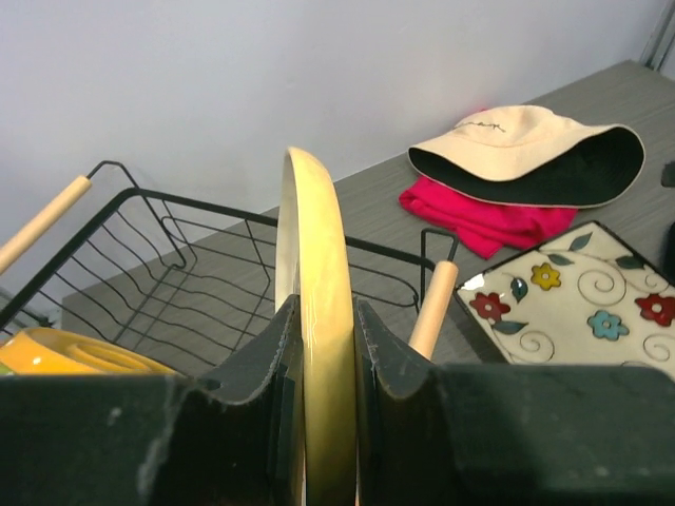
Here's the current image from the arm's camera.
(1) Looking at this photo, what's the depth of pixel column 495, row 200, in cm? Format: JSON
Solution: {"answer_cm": 58.6}
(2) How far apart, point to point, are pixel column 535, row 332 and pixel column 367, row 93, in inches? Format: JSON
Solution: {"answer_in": 15.8}
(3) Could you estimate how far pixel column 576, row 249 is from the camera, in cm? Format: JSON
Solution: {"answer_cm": 49.4}
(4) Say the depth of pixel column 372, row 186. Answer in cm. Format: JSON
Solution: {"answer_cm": 68.6}
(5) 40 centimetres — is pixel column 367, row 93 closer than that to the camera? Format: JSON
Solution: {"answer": false}
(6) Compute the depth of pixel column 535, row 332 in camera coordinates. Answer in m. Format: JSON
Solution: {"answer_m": 0.447}
